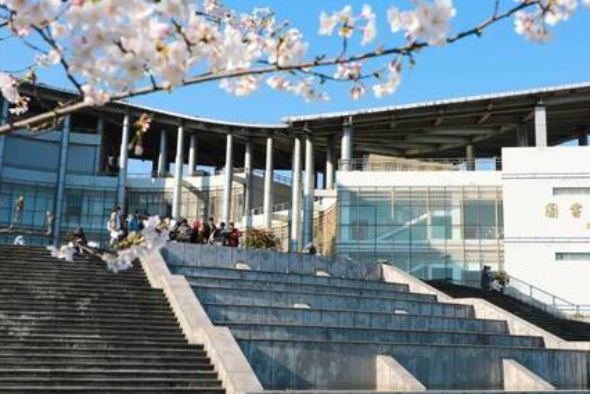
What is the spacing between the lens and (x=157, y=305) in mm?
19678

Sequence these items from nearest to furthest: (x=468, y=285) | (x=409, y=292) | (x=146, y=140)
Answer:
(x=409, y=292) < (x=468, y=285) < (x=146, y=140)

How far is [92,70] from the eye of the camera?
357cm

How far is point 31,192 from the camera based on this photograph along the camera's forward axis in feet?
180

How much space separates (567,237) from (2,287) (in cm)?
2825

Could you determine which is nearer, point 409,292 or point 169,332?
point 169,332

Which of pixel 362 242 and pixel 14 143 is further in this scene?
pixel 14 143

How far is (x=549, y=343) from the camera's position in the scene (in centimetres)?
2252

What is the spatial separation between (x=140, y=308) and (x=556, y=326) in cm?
1636

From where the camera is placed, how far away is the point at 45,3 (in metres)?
3.39

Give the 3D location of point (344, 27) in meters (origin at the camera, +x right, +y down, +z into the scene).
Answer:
(0.28, -0.97, 4.18)

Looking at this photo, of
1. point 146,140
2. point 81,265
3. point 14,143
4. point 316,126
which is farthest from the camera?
point 146,140

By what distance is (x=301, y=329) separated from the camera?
18202mm

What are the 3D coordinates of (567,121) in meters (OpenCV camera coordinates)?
(17.86, -4.95, 47.31)

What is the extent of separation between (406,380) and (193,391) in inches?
188

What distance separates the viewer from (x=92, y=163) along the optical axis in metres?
58.5

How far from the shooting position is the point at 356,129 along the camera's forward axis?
158 ft

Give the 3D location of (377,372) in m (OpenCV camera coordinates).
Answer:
(1.96, 4.15, 17.42)

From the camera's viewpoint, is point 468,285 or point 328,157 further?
point 328,157

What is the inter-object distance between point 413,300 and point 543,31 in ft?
68.4

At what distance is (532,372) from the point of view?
1937cm

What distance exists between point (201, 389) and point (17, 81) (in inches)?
417

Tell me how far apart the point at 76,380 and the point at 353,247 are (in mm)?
28252
